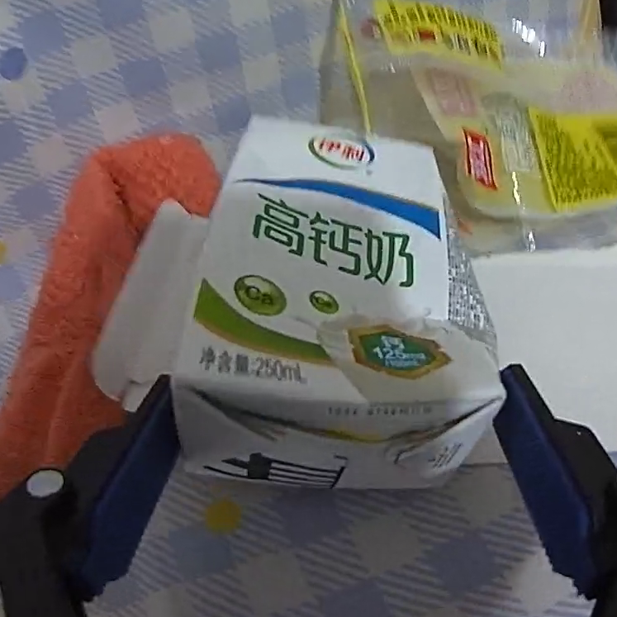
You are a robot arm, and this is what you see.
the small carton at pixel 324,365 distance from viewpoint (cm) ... 9.8
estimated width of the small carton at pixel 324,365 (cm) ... 6.8
